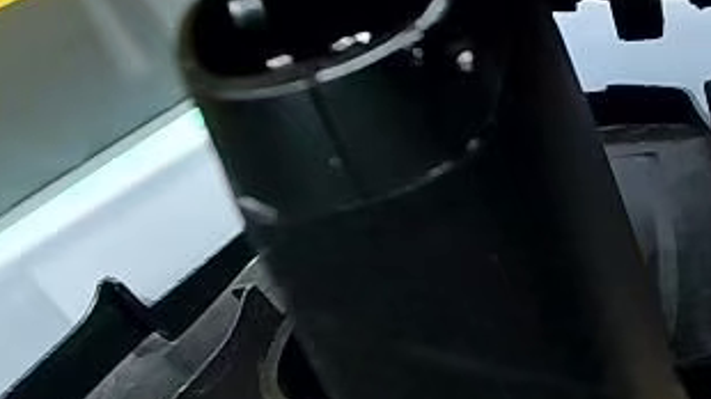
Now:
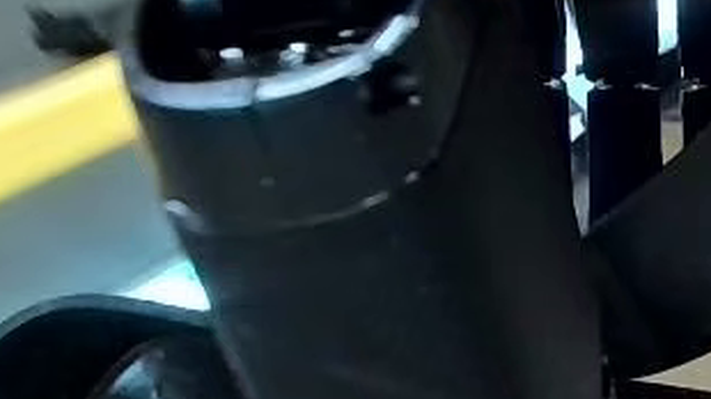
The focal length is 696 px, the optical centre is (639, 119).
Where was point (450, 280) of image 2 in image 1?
on the gripper
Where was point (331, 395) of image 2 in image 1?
on the gripper
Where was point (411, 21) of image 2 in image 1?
moved
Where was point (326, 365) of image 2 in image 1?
on the gripper
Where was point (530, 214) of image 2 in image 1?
on the gripper
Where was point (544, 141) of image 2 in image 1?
on the gripper
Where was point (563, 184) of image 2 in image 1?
on the gripper
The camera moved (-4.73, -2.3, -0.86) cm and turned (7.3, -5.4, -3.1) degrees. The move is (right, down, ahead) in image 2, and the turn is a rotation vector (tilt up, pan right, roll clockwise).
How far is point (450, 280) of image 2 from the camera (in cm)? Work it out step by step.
Same point in image 1: it moves with the camera, so can't triangulate
Depth by eye ≈ 5.7 cm
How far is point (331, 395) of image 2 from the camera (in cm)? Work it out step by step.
Same point in image 1: it moves with the camera, so can't triangulate
Depth by eye ≈ 6.0 cm
